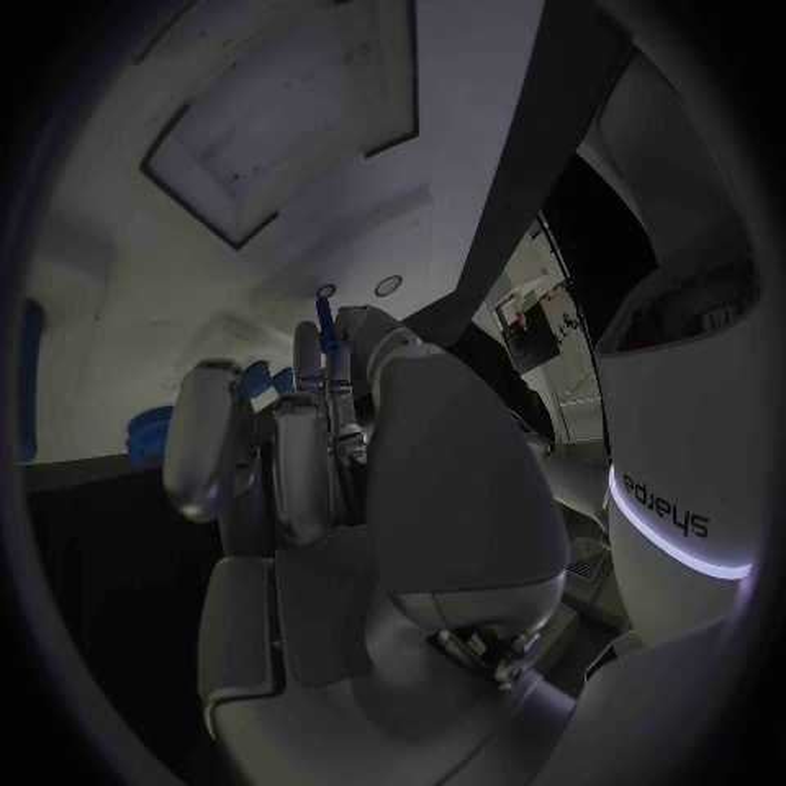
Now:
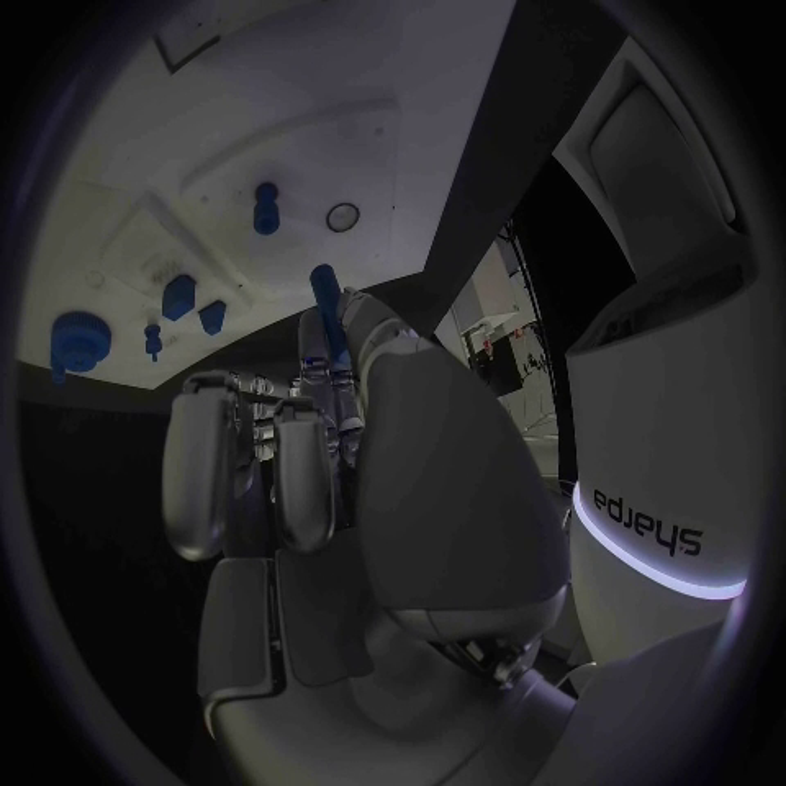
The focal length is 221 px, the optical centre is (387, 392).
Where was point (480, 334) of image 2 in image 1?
[511, 305]
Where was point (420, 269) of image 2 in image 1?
[452, 290]
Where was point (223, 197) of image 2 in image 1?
[289, 304]
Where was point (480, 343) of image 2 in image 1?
[512, 314]
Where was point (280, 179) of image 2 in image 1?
[336, 279]
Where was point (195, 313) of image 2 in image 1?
[269, 384]
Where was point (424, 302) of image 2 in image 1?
[458, 308]
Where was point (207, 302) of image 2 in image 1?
[277, 372]
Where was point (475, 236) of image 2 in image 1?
[500, 251]
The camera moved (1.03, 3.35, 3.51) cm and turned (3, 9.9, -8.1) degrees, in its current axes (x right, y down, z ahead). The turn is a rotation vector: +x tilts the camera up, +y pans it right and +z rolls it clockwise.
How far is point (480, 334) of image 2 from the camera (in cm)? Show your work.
Same point in image 1: (511, 305)
Lens distortion: too large to triangulate
Depth ~ 155.7 cm
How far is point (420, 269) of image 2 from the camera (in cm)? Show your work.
Same point in image 1: (452, 290)
Lens distortion: too large to triangulate
Depth ~ 23.0 cm
